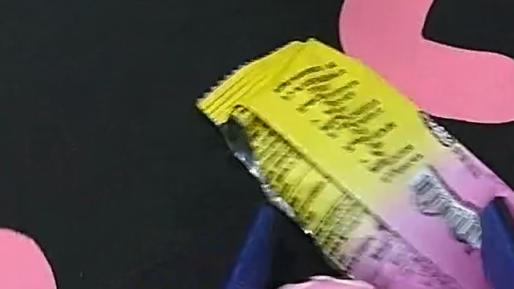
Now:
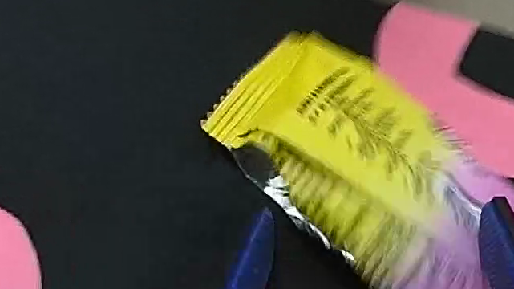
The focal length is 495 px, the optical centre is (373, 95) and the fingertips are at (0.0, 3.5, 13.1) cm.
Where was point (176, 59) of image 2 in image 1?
[162, 75]
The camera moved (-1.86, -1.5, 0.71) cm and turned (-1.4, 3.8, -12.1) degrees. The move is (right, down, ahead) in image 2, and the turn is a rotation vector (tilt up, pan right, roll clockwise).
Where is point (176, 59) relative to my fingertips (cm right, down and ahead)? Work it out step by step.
In image 1: (162, 75)
Lens distortion: too large to triangulate
Depth ~ 13.9 cm
Right of the camera ~ -5.9 cm
Down from the camera ~ -1.1 cm
From the fingertips = (right, down, depth) - fingertips = (-5.9, -1.1, 13.9) - (0.0, 3.5, 13.1) = (-5.9, -4.6, 0.8) cm
Between the fingers? no
